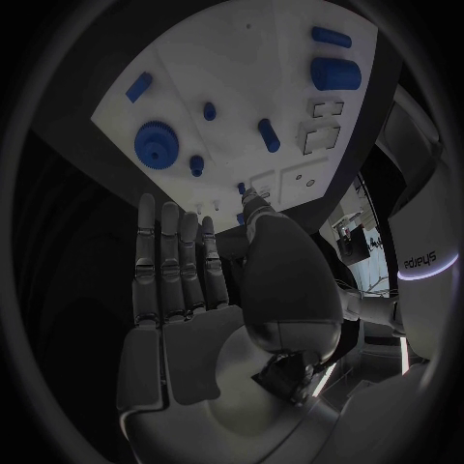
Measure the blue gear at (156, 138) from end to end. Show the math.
Real size ≈ 5.6 cm
Endpoints: (156, 121), (156, 169)
Size in pixels = 169 - 121 = 48 px
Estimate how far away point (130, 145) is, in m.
0.135
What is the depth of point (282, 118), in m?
0.150
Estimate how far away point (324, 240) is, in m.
1.324
